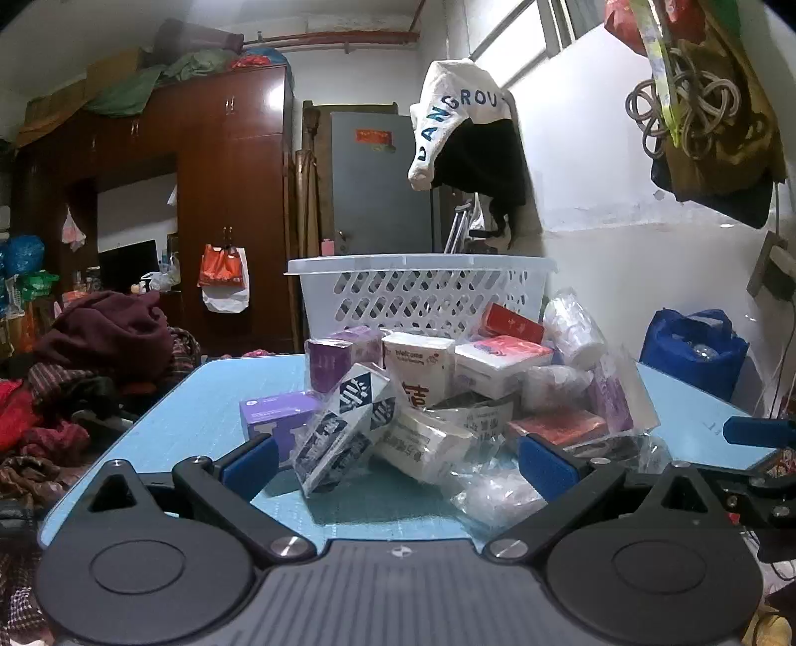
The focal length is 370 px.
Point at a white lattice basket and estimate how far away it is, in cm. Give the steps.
Position in the image: (423, 288)
Opposite edges: (303, 294), (542, 298)
Size in the image = sqrt((542 - 303)^2 + (298 - 294)^2) = 239 px
Actual size ≈ 24.8 cm
Distance from the camera = focal length * actual size / size in the image = 370 * 24.8 / 239 = 38.4 cm
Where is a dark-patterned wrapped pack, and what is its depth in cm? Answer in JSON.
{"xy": [344, 438], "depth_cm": 19.2}
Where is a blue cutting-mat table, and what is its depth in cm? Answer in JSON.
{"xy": [209, 397], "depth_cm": 35.0}
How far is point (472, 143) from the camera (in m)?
1.269
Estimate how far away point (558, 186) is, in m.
1.129
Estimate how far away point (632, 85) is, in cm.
65.2
